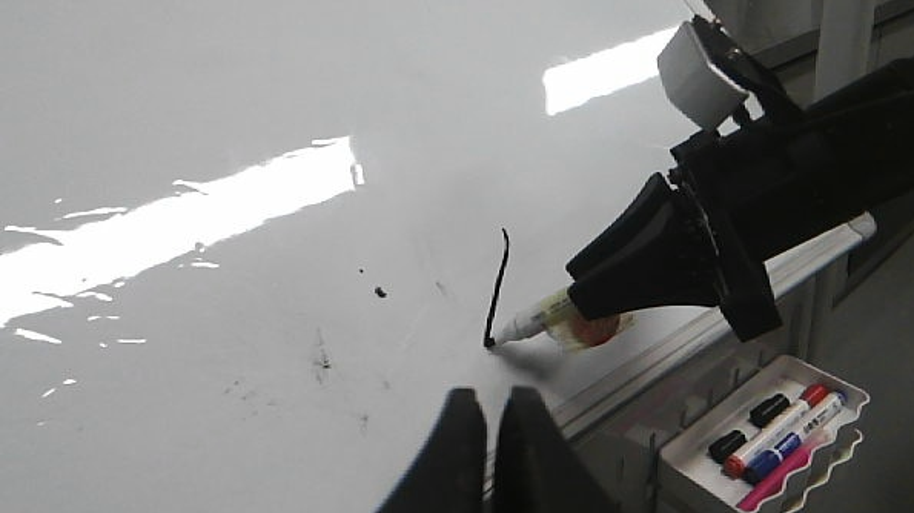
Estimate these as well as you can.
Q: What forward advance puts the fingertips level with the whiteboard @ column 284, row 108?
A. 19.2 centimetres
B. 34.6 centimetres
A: B
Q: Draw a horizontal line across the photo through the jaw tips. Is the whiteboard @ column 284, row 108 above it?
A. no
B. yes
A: B
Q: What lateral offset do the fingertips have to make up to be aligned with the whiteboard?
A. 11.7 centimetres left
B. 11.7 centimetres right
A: A
